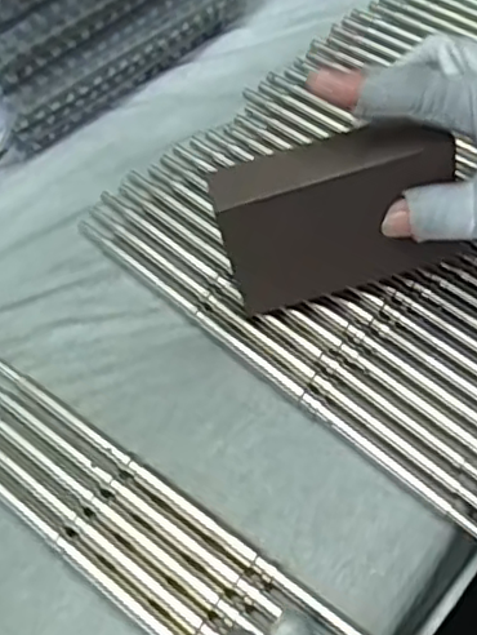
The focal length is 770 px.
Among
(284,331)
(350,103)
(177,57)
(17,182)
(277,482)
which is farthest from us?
(177,57)

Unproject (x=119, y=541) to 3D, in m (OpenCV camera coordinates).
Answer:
(-0.047, 0.088, 0.304)

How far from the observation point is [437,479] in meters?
0.310

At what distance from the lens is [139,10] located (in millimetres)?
428

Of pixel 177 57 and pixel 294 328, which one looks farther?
pixel 177 57

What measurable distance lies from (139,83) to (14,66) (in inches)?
3.72

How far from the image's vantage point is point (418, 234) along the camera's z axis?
1.018 feet

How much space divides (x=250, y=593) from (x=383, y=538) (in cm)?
5.6

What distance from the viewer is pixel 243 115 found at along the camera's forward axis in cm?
43.9

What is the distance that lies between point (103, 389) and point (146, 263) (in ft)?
0.234

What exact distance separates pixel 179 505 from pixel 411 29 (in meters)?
0.325

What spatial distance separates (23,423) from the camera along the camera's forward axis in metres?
0.338

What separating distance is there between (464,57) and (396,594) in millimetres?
202

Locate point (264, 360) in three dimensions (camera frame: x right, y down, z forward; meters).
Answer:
(0.012, 0.019, 0.345)

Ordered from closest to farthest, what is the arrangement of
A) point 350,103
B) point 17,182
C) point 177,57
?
point 350,103 → point 17,182 → point 177,57

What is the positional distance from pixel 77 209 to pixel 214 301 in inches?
4.07

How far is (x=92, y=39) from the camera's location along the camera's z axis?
41.5 cm

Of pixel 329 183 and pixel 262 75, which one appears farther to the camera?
pixel 262 75

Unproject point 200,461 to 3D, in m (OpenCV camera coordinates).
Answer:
(-0.016, 0.060, 0.323)

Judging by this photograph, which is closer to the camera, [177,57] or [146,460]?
[146,460]

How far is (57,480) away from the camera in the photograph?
321 mm

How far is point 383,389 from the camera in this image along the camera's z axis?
33.4cm

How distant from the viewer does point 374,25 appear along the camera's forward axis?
18.70 inches
